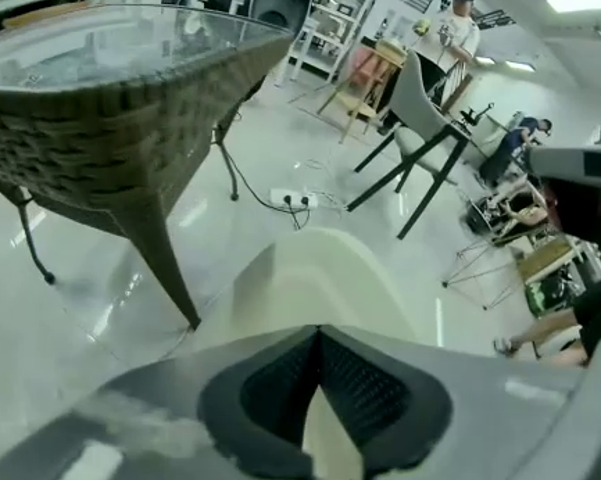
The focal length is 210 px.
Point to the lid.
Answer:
[312, 269]

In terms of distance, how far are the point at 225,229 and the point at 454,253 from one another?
1.398m

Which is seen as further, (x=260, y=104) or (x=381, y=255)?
(x=260, y=104)

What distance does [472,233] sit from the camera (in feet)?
4.871

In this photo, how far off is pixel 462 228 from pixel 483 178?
2.081 meters

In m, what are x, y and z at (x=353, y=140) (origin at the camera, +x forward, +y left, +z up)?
(1.613, -0.443, 0.834)

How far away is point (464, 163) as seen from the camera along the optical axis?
2831 mm

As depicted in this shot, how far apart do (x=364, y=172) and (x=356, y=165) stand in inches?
3.06

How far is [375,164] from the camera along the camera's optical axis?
149.4cm

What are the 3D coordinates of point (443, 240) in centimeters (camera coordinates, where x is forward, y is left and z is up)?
(125.4, -96.6, -2.1)

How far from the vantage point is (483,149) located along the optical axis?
118.34 inches

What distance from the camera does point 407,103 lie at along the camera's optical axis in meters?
0.678

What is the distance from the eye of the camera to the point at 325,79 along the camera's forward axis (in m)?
2.609

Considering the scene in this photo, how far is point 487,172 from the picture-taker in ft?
8.148

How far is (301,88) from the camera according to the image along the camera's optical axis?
200.8 centimetres

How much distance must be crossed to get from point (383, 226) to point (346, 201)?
9.88 inches

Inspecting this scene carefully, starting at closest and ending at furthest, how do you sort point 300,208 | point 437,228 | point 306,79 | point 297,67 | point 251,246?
point 251,246, point 300,208, point 437,228, point 297,67, point 306,79

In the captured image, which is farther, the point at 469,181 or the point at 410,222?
the point at 469,181
